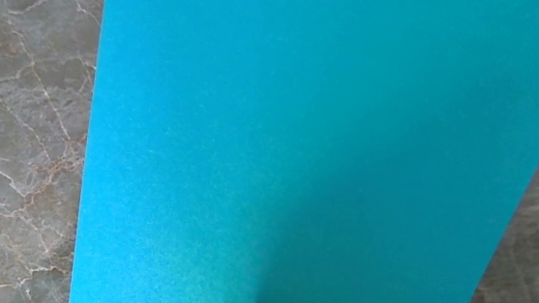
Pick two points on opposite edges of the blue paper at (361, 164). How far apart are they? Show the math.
Real size ≈ 9.7 cm
Edges: (87, 145), (529, 177)
Apparent size = √((529 − 87)² + (177 − 145)²) = 443 px
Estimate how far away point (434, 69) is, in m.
0.06
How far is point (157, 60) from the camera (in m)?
0.08
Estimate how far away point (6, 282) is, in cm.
12.5
